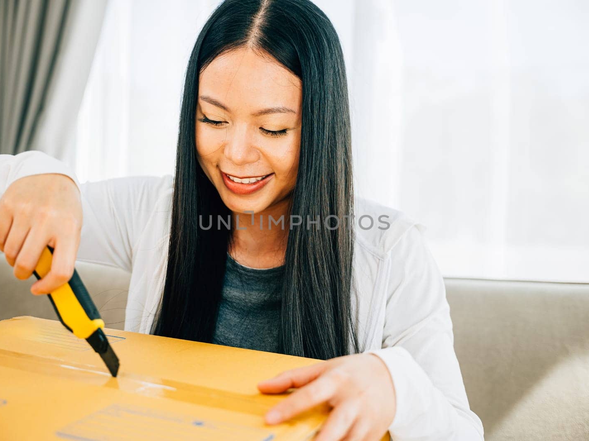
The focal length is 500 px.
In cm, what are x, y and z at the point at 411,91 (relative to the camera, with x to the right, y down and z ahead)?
(41, -45, 172)

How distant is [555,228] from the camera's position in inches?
63.1

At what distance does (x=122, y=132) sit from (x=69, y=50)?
0.38 meters

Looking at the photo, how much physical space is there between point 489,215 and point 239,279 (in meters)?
1.05

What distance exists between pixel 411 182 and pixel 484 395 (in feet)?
2.58

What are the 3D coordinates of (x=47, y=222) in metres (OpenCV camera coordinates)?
(-0.28, 0.00, 0.56)

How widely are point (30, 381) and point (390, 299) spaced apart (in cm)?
60

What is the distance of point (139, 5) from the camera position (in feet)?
6.93

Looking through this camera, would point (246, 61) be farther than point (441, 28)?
No

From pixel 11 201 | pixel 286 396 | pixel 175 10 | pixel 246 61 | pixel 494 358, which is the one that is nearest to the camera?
pixel 286 396

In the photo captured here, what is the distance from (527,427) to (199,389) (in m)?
0.98

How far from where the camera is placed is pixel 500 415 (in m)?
1.17

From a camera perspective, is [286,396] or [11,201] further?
[11,201]

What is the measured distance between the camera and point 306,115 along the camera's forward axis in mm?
815

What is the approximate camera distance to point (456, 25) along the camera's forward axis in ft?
5.48

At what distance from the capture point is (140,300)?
3.37 ft

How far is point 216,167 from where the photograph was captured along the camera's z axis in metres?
0.86

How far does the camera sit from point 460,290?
128 cm

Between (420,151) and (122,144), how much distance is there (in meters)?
1.27

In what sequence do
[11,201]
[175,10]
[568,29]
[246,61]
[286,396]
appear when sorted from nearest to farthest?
1. [286,396]
2. [11,201]
3. [246,61]
4. [568,29]
5. [175,10]

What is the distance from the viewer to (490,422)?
1.18m

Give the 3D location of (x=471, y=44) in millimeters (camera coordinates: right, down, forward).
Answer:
(591, -588, 1658)

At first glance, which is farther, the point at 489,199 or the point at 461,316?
the point at 489,199
